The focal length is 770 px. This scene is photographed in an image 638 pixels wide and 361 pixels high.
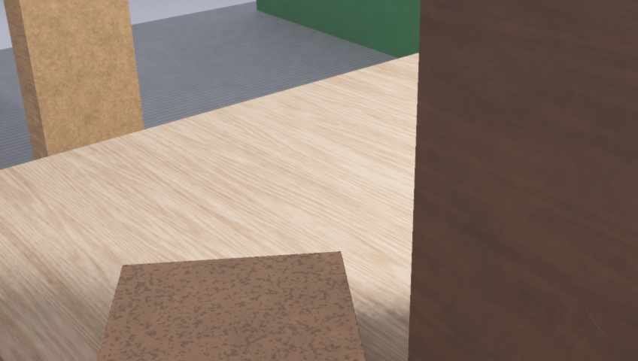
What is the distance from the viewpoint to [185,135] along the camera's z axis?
1186 millimetres

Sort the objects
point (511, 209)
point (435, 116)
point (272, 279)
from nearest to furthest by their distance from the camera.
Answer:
point (511, 209) → point (435, 116) → point (272, 279)

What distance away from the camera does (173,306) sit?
2.131 ft

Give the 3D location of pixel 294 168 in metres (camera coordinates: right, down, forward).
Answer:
(-0.034, -0.017, 1.068)

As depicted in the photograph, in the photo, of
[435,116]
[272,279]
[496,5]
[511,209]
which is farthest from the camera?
[272,279]

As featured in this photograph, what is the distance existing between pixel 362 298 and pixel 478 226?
14.32 inches

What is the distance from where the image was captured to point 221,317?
0.634 m

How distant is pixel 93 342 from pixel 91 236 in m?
0.211

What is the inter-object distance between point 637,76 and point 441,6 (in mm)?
123

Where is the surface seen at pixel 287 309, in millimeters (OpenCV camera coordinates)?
(-26, 108, 642)

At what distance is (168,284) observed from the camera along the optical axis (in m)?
0.680

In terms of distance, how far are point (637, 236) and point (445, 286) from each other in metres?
0.150

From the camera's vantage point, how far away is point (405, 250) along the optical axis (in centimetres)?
85.9

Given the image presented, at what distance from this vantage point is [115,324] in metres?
0.628

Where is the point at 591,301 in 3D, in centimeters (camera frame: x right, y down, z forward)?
(13.0, 5.8, 36.7)

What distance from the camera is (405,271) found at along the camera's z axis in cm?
81.8

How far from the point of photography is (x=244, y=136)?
117.9 centimetres

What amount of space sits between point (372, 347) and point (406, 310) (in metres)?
0.068

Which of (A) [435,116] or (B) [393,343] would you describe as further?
(B) [393,343]

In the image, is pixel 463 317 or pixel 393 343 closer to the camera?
pixel 463 317

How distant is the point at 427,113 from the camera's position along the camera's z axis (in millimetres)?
438

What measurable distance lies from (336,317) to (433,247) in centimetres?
18.8

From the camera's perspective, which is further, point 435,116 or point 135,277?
point 135,277
